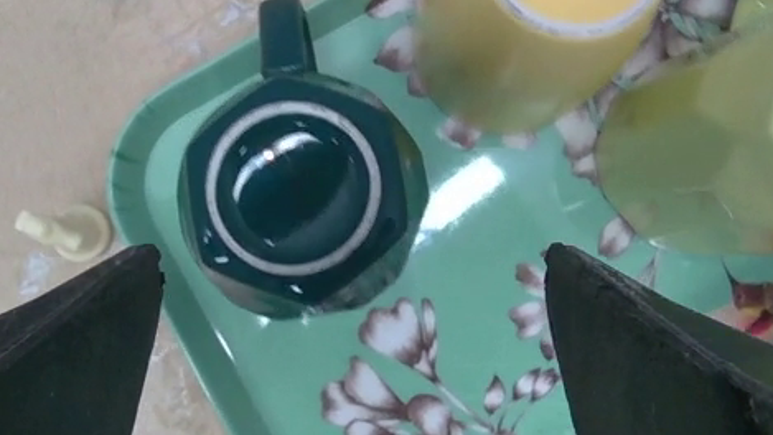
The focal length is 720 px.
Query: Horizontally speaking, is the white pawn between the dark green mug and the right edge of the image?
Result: No.
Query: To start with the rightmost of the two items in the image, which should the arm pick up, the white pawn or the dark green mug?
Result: The dark green mug.
